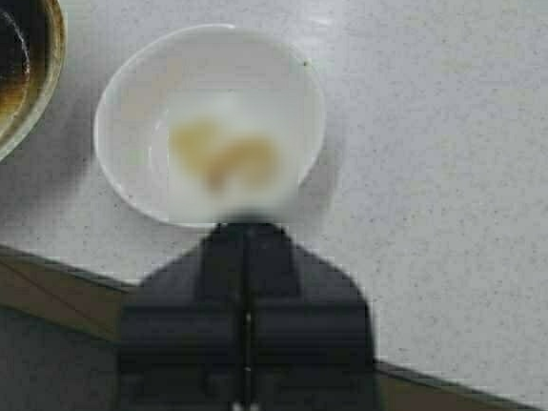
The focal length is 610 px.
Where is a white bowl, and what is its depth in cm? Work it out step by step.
Position in the image: (231, 72)
Opposite edges: (97, 154), (322, 93)
Apparent span = √((322 - 97)² + (154 - 93)²) = 233 px
Physical span ≈ 14.2 cm
Distance from the camera = focal length × physical span / apparent span = 610 × 14.2 / 233 = 37.2 cm
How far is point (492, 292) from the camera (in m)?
0.357
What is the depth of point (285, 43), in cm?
39.0
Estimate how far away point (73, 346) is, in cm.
124.8
